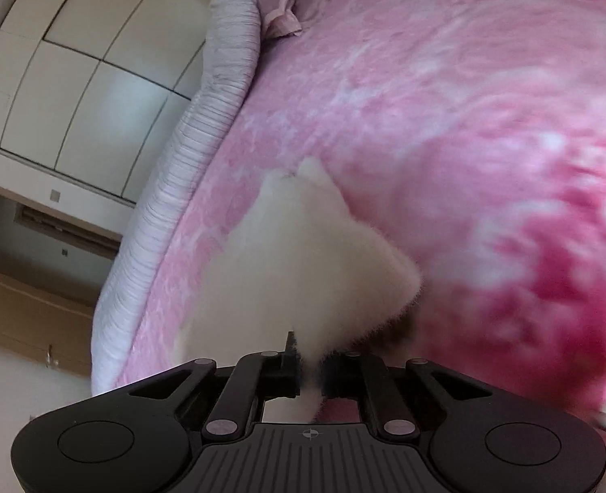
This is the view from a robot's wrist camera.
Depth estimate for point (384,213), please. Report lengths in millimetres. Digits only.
231

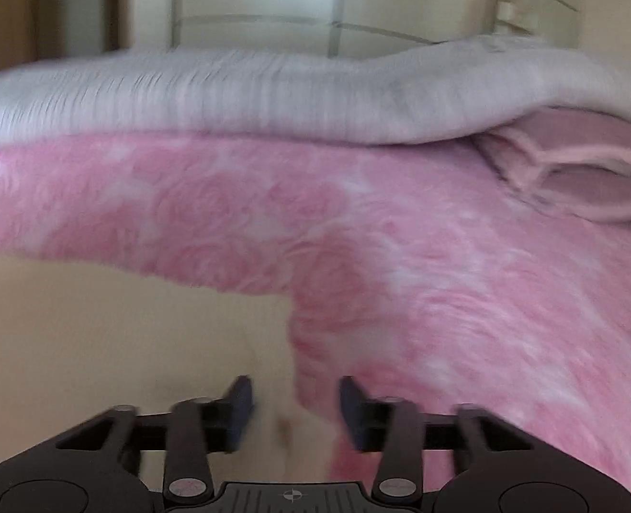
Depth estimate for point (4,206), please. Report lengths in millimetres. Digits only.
366

